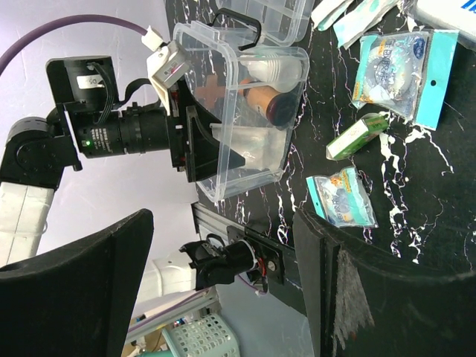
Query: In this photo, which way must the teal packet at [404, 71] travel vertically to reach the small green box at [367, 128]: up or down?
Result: down
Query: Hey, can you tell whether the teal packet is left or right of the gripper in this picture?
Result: right
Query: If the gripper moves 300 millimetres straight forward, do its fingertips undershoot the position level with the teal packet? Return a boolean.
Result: false
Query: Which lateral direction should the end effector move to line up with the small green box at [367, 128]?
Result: right
